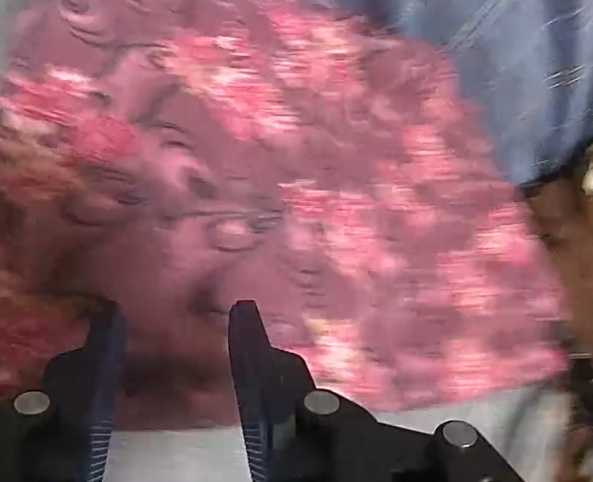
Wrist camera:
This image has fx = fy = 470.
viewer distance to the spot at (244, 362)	98 millimetres.
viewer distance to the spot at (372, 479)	66 millimetres.
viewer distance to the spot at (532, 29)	419 millimetres.
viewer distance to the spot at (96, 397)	78 millimetres.
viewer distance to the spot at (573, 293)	531 millimetres.
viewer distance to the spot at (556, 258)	551 millimetres.
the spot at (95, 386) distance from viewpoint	80 millimetres.
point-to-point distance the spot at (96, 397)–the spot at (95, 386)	3 millimetres.
